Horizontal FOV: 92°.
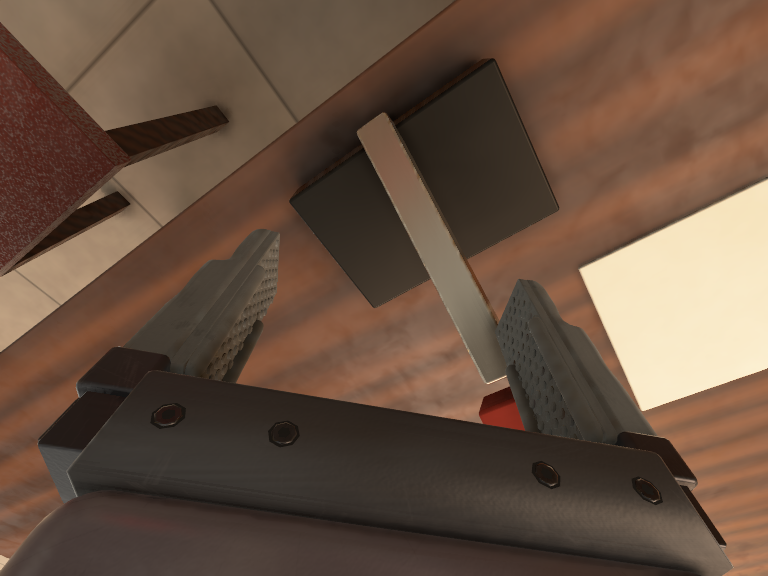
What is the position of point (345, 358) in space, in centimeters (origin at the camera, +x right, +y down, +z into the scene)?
(-3.2, 5.9, 31.2)

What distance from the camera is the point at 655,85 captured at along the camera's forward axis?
204mm

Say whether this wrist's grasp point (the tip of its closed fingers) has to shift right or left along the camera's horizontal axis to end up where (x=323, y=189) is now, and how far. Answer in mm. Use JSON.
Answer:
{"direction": "left", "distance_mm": 39}

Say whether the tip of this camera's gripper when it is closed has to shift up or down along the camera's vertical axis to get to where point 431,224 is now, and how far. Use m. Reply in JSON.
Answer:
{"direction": "up", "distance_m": 0.029}

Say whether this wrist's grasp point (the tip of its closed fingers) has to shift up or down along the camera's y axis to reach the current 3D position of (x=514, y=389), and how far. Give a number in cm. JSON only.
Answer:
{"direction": "down", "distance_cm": 3.6}

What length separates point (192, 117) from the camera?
0.771 m

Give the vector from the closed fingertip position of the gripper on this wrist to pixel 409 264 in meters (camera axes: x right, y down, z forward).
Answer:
(0.012, -0.014, 0.081)

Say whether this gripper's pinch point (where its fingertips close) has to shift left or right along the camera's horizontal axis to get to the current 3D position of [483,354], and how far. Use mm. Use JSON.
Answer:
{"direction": "right", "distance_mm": 41}

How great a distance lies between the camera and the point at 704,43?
19.4 cm

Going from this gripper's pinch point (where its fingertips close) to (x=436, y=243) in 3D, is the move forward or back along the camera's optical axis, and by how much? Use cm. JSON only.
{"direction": "forward", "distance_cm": 2.2}

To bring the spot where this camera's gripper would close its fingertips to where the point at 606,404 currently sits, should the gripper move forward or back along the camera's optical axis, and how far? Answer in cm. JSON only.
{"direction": "back", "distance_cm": 6.0}

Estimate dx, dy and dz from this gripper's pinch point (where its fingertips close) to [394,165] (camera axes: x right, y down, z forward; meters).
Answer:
(0.001, -0.059, 0.028)

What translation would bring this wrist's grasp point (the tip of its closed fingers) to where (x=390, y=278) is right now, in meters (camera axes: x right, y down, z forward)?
(0.000, -0.005, 0.087)

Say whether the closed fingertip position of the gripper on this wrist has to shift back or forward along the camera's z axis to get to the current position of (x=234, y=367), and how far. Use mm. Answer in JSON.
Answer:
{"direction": "back", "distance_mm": 42}

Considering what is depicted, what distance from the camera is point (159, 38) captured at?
0.824 m

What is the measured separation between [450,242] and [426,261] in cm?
1.4

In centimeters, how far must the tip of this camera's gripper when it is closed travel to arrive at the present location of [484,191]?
9.3

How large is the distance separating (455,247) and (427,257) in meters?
0.014

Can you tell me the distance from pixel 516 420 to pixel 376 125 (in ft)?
0.499

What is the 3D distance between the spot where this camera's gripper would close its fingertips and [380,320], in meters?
0.140
